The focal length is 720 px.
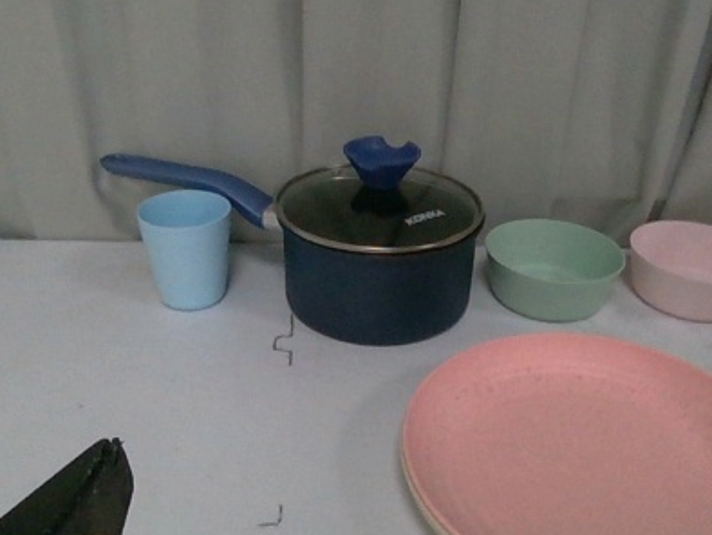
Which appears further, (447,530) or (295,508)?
(295,508)

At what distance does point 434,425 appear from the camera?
0.46m

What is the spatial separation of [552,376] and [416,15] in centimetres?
30.3

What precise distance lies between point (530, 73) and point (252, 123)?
0.24 metres

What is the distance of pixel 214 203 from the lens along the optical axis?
0.62 meters

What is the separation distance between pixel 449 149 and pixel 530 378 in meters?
0.24

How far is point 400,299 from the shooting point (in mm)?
544

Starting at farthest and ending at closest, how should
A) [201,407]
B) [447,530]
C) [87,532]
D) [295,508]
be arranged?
[201,407], [295,508], [447,530], [87,532]

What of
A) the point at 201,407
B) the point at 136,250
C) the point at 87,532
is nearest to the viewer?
the point at 87,532

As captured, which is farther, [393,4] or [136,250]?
[136,250]

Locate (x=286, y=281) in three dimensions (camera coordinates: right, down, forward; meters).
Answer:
(-0.058, 0.012, 0.602)

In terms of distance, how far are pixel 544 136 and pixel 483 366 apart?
0.25 meters

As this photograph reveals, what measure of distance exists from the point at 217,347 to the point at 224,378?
0.137 ft

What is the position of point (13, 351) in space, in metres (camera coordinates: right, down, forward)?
(-0.266, 0.065, 0.552)

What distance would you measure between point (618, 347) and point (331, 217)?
0.23 meters

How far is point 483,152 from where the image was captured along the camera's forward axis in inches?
25.82

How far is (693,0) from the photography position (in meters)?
0.58

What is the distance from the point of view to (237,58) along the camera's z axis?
0.60 m

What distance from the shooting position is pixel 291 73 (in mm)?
611

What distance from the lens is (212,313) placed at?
603mm

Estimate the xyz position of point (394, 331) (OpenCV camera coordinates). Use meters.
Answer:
(0.030, 0.050, 0.560)

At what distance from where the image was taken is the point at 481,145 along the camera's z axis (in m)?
0.65

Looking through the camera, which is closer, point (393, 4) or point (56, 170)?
point (393, 4)
